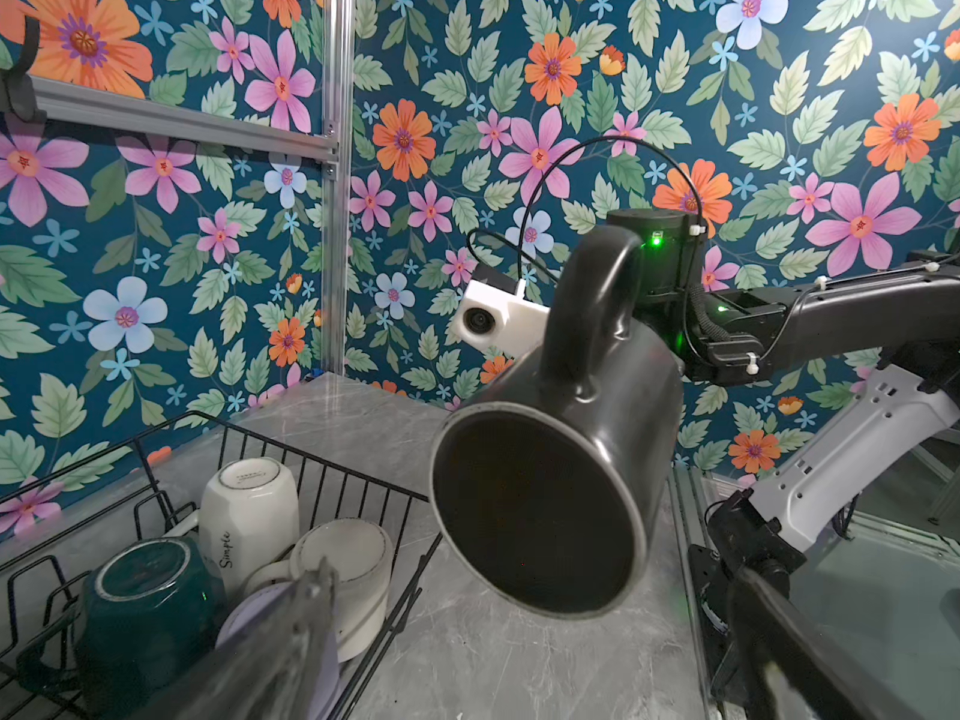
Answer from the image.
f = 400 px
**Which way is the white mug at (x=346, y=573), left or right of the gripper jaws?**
left

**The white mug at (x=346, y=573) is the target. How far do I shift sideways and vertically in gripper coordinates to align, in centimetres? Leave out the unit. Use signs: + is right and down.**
[-15.0, 20.7]

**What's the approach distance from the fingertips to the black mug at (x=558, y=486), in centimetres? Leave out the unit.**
3.1

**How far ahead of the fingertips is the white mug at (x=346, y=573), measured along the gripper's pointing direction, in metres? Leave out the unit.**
0.166

